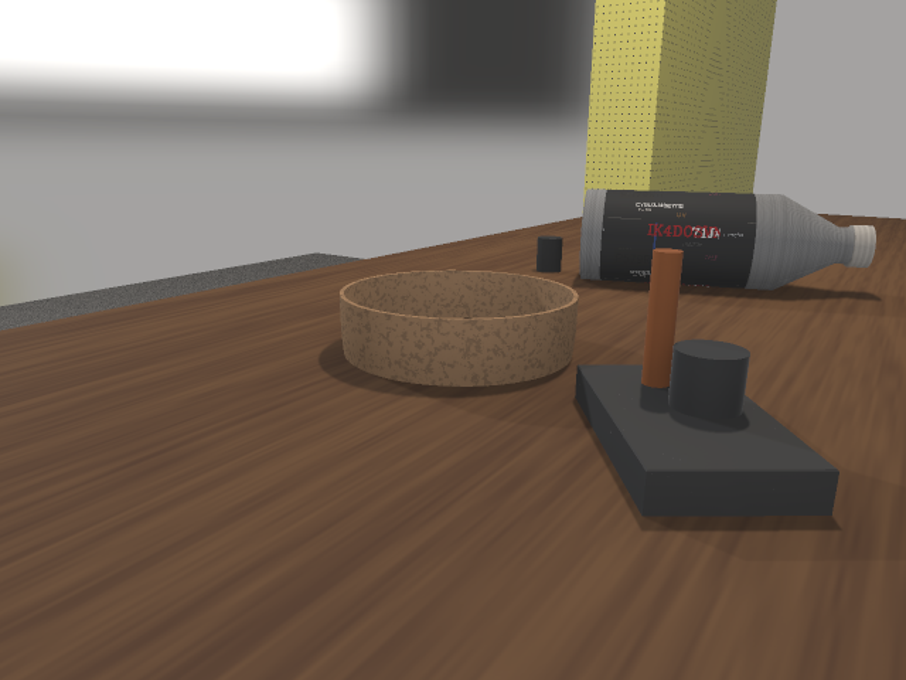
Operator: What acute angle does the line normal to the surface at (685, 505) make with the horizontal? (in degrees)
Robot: 0
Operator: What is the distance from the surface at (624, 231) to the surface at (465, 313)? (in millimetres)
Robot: 162
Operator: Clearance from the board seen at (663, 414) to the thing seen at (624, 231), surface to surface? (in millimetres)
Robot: 227
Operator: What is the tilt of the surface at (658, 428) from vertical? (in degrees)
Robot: 90
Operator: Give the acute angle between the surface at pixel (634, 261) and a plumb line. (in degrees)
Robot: 25
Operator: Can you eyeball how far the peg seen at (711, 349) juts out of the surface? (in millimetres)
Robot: 21
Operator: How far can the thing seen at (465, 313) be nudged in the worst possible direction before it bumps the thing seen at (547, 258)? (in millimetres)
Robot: 177
